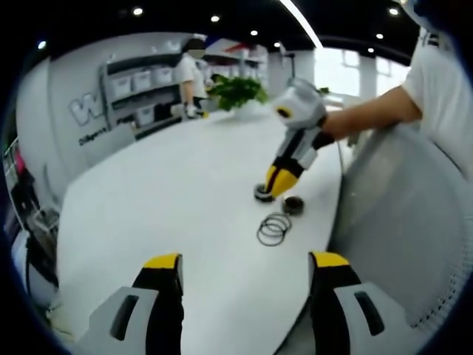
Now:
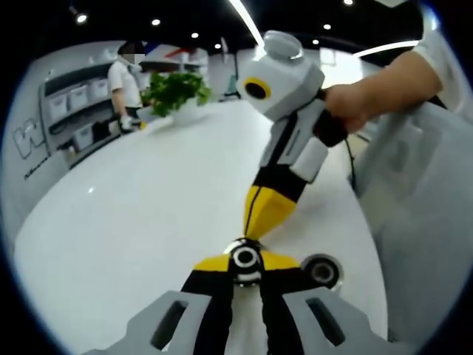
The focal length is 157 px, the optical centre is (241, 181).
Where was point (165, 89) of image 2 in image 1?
[230, 90]
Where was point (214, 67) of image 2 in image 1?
[273, 65]
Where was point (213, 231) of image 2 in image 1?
[252, 181]
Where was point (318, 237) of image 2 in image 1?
[303, 193]
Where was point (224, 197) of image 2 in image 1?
[262, 168]
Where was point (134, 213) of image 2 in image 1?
[209, 169]
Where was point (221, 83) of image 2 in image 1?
[280, 81]
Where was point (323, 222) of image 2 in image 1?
[310, 189]
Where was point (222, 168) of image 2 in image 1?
[265, 155]
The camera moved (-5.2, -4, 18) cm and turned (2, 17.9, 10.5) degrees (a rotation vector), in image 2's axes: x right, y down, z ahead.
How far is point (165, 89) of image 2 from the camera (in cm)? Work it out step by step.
In image 1: (230, 90)
Lens distortion: too large to triangulate
Depth ≈ 55.5 cm
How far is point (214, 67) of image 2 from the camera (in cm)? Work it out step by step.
In image 1: (273, 65)
Lens distortion: too large to triangulate
Depth ≈ 395.2 cm
